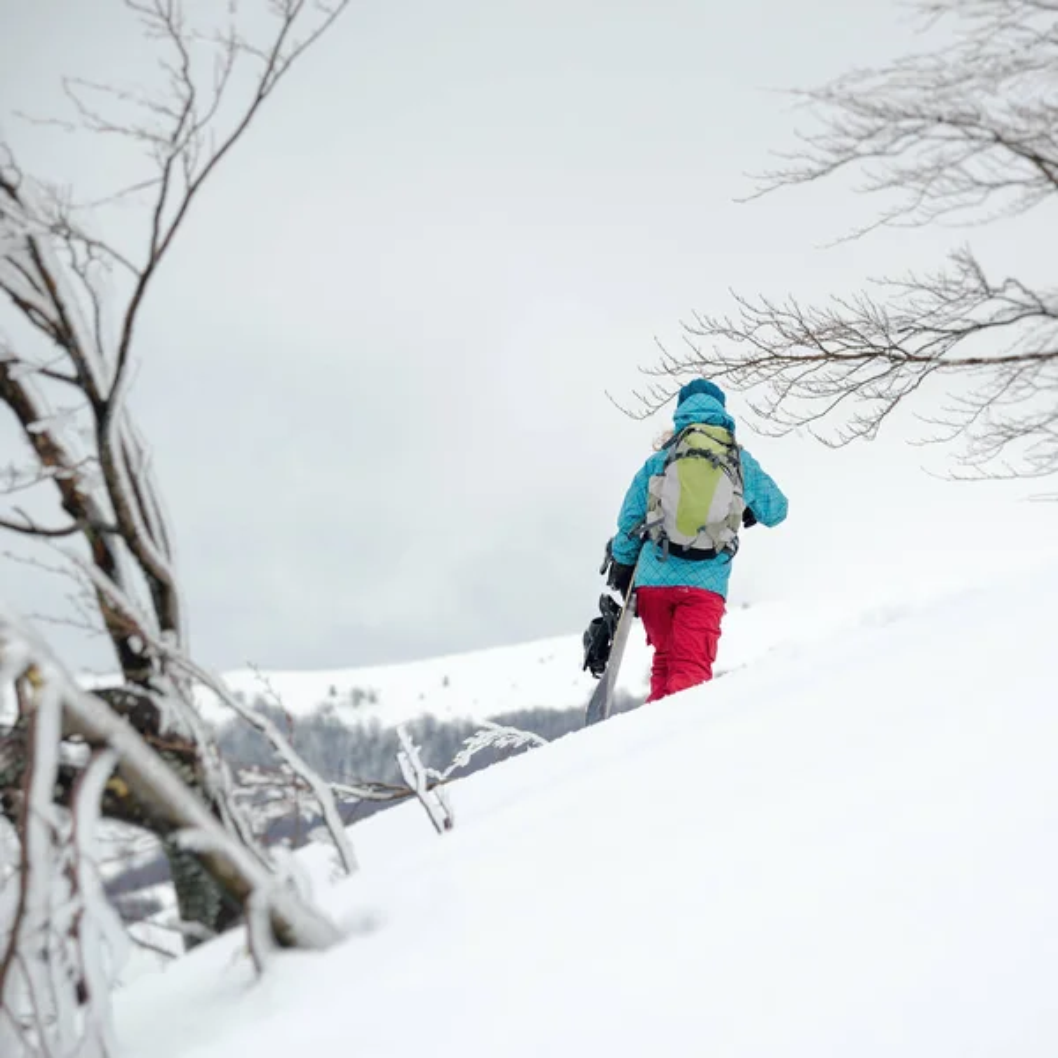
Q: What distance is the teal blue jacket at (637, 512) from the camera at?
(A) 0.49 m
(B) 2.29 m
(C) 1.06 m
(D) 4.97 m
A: D
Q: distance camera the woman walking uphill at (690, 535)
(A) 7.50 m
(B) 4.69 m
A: B
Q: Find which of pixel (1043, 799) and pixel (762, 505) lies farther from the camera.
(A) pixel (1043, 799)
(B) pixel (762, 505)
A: B
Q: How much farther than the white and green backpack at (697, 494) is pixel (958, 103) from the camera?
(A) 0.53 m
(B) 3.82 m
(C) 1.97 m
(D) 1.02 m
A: D
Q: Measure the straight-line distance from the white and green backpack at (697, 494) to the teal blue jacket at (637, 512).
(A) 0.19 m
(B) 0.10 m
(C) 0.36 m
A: C
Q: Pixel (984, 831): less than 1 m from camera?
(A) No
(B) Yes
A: A
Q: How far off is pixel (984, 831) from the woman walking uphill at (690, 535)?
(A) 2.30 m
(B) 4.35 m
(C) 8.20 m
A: A
